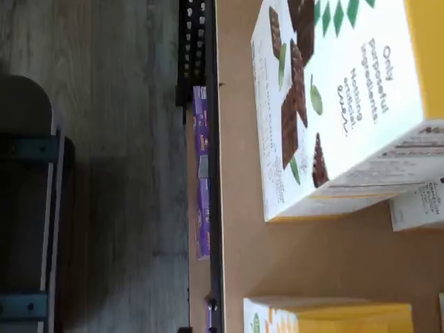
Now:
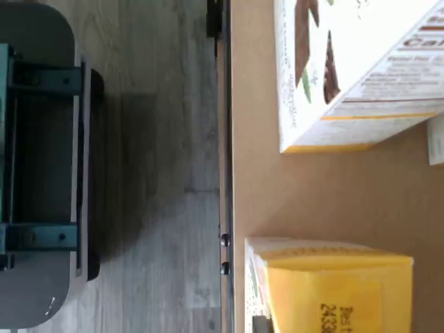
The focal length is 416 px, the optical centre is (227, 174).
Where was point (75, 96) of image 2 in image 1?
[50, 164]
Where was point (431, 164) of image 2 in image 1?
[394, 229]
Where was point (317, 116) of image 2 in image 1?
[305, 196]
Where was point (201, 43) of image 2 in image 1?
[170, 112]
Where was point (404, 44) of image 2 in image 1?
[383, 154]
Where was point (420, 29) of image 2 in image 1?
[395, 147]
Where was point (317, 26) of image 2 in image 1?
[305, 126]
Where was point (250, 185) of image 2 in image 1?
[239, 252]
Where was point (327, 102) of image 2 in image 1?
[316, 186]
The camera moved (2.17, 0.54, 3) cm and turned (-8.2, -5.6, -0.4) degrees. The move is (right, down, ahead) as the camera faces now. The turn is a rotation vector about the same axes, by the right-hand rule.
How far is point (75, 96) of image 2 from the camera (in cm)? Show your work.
Same point in image 1: (50, 164)
Lens distortion: small
Corrected for the turn = (50, 164) rotated by (8.2, 5.6, 0.4) degrees = (95, 104)
Parallax in x = 95 - 75 = 20 px
Pixels from centre = 95 - 227 = -132 px
Depth = (focal length * move right - pixels from centre * move ahead) / parallax = (416 * 2.17 - (-132) * 3) / 20 = (902.72 - (-396)) / 20 = 1298.72 / 20 = 64.9 cm
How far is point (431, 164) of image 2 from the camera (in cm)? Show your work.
Same point in image 1: (394, 229)
Lens distortion: small
Corrected for the turn = (394, 229) rotated by (8.2, 5.6, 0.4) degrees = (441, 172)
Parallax in x = 441 - 431 = 10 px
Pixels from centre = 441 - 227 = 214 px
Depth = (focal length * move right - pixels from centre * move ahead) / parallax = (416 * 2.17 - 214 * 3) / 10 = (902.72 - 642) / 10 = 260.72 / 10 = 26.1 cm
